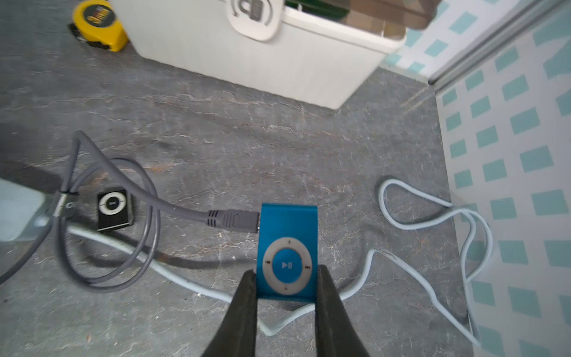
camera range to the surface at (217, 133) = 277 mm
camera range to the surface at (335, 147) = 319 mm
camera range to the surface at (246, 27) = 190 mm
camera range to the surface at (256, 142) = 287 mm
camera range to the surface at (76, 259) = 203 mm
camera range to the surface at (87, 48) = 267 mm
